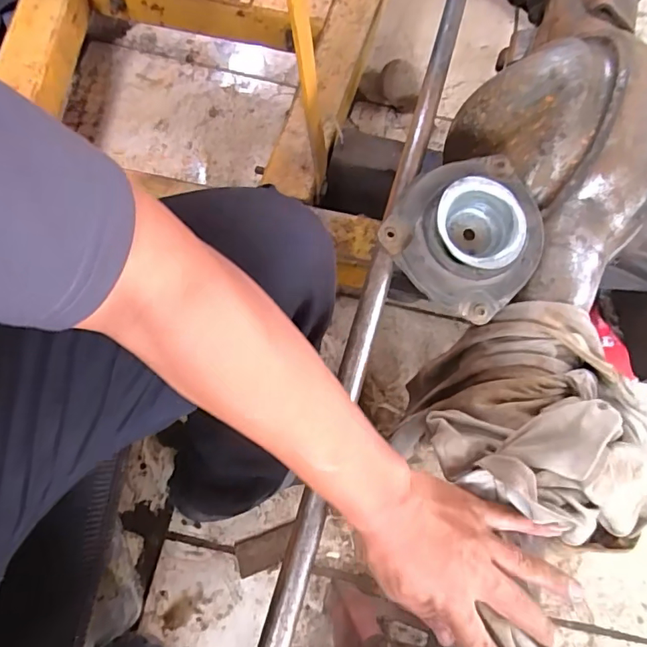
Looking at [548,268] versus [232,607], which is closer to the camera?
[548,268]

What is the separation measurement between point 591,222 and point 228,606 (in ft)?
2.014

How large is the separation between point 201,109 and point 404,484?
782 millimetres

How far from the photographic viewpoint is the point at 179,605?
0.641 meters

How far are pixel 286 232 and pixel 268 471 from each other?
324mm

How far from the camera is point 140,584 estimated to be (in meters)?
0.637

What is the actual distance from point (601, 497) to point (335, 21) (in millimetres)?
731

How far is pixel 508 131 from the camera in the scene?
0.479 metres

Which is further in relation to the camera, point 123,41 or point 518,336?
point 123,41

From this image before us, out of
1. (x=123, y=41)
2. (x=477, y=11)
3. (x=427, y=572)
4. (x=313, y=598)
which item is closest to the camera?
(x=427, y=572)

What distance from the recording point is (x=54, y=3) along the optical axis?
27.25 inches

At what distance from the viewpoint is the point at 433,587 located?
1.094ft

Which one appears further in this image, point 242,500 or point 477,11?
point 477,11

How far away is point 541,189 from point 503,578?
1.057 ft

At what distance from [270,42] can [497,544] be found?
787mm

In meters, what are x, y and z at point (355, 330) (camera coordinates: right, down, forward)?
(0.027, 0.006, 0.416)

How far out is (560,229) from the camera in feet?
1.441

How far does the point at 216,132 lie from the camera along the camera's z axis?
861 millimetres

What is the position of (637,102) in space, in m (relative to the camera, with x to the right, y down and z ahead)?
(0.253, -0.179, 0.405)

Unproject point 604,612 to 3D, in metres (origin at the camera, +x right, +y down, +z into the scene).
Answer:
(0.372, 0.383, 0.664)

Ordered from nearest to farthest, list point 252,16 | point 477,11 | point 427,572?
point 427,572
point 252,16
point 477,11

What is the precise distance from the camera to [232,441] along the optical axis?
1.683 feet

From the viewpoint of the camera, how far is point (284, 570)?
357mm
